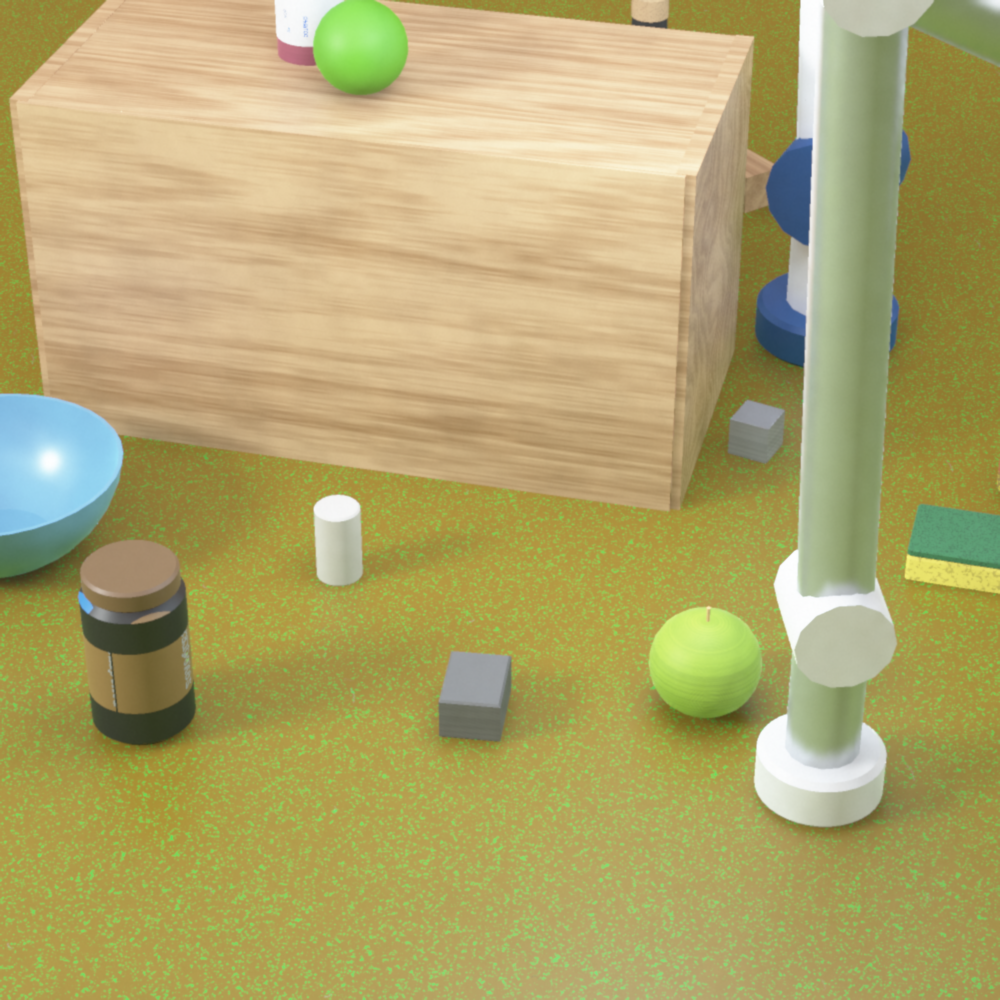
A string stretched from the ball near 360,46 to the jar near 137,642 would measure 1.5 ft.
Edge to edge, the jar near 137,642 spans 0.2 ft.
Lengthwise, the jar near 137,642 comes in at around 0.4 ft.
